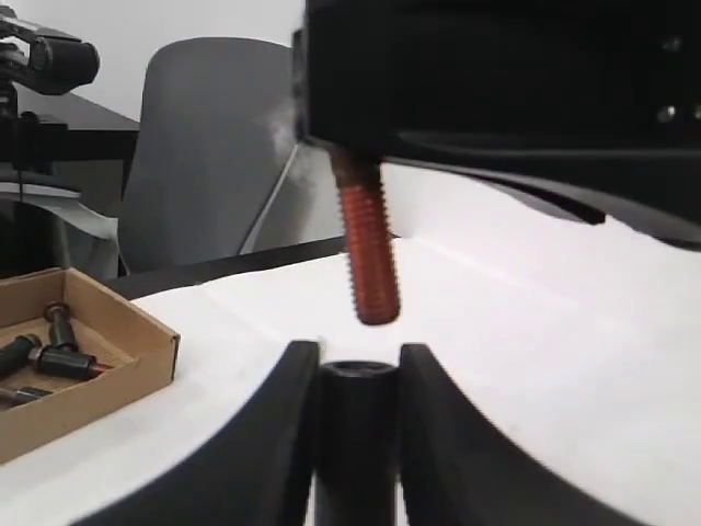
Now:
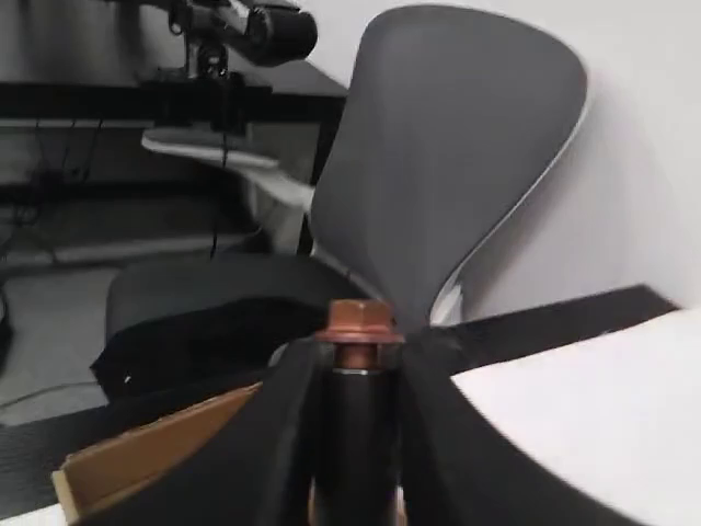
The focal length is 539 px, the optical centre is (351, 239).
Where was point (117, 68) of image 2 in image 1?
out of view
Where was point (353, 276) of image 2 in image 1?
hidden
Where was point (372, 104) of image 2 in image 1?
[162, 125]
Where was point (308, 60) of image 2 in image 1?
[101, 105]
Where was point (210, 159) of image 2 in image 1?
[5, 191]
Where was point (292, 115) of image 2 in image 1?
[92, 150]
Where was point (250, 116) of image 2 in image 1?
[50, 156]
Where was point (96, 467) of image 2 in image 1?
out of view
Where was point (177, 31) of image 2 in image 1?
out of view
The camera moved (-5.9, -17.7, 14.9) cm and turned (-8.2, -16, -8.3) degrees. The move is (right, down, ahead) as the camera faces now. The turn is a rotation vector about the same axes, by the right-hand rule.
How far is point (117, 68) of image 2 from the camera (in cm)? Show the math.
Same point in image 1: out of view, so can't triangulate
Depth by eye ≈ 103.9 cm
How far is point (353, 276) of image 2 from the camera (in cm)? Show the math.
Same point in image 1: hidden, so can't triangulate
Depth by eye ≈ 104.3 cm
